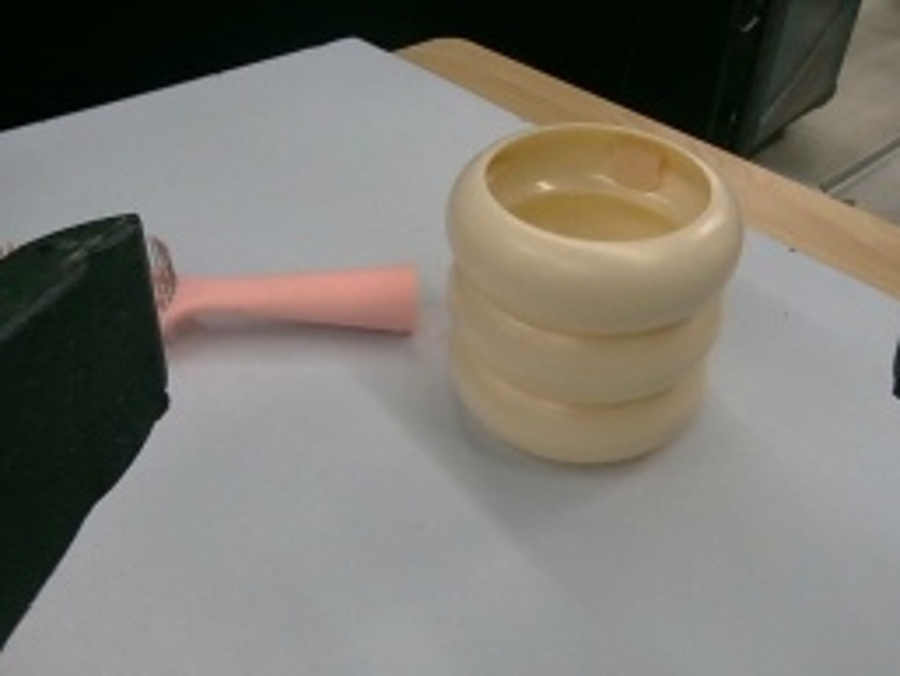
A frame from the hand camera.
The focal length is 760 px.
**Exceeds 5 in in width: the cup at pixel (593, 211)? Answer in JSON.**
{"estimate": false}

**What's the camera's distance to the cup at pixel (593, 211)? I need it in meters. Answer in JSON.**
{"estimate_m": 0.316}

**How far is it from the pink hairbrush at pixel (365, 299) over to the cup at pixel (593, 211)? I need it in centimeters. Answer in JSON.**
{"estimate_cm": 10.3}

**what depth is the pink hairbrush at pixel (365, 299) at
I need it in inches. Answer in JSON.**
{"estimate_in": 12.9}

